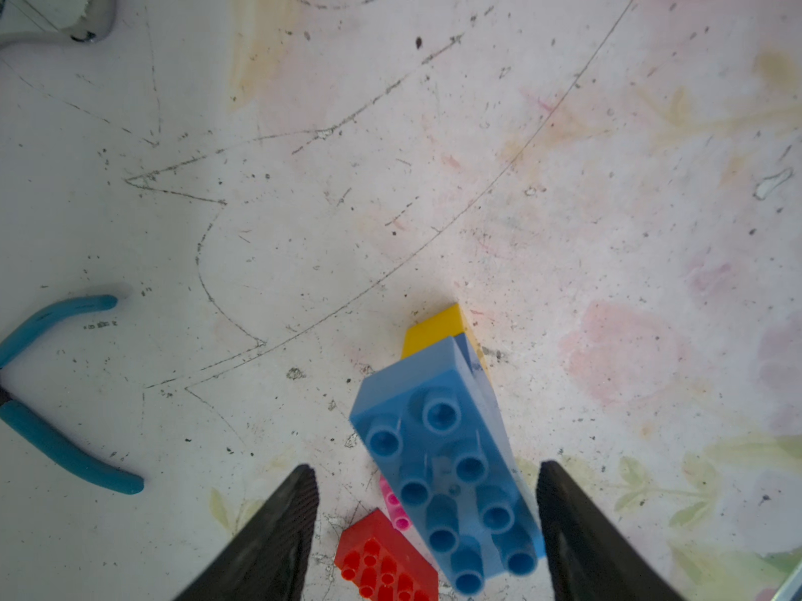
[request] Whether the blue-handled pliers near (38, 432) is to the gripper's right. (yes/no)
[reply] No
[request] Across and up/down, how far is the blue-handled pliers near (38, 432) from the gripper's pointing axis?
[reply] Left by 22.7 cm, down by 6.9 cm
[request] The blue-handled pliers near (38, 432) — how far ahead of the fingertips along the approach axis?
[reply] ~7.8 cm
